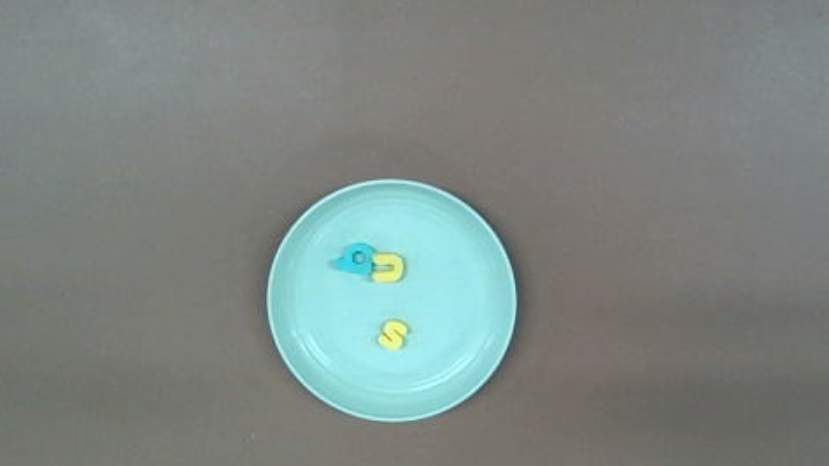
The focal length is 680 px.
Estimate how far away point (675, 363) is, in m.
0.580
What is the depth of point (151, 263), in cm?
56.0
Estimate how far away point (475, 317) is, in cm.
56.1
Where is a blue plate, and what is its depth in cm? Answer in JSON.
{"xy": [454, 293], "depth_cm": 56.0}
